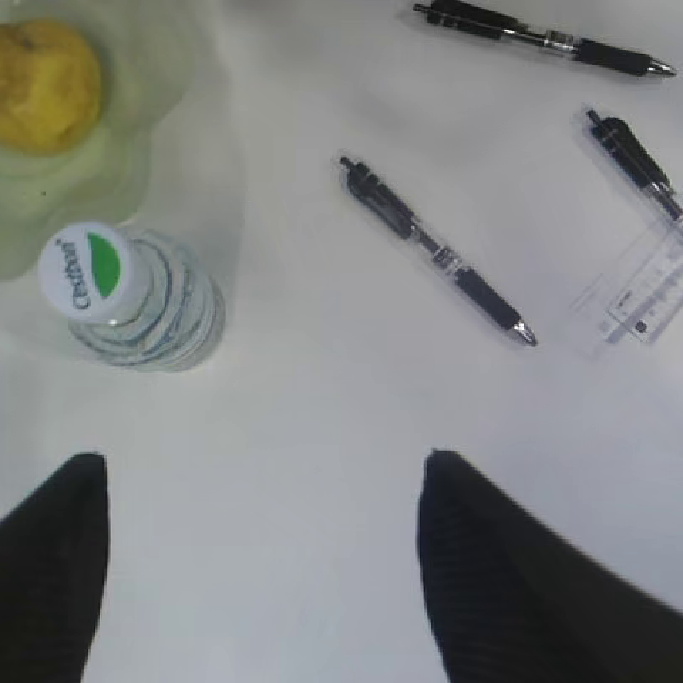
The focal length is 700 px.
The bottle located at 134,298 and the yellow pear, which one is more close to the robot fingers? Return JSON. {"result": "bottle"}
